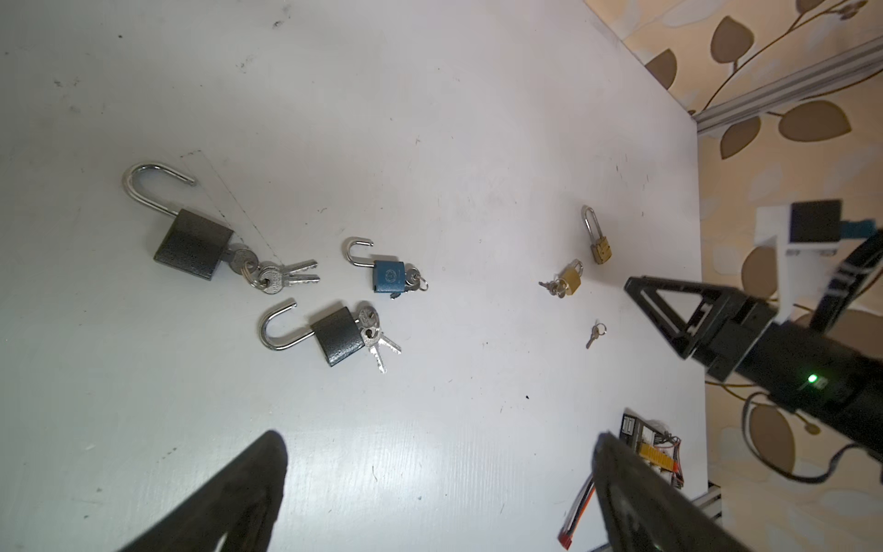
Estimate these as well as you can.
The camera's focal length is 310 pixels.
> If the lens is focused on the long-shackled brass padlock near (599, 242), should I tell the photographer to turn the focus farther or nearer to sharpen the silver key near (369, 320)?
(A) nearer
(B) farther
A
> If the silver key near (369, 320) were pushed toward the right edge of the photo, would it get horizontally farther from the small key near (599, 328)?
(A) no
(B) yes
A
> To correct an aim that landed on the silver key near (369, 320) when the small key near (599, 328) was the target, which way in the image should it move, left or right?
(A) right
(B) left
A
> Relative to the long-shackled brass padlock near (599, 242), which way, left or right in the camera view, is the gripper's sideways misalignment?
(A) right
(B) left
B
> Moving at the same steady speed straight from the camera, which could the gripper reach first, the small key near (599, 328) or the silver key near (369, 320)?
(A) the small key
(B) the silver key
B
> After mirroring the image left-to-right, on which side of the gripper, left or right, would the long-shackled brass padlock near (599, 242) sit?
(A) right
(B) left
B
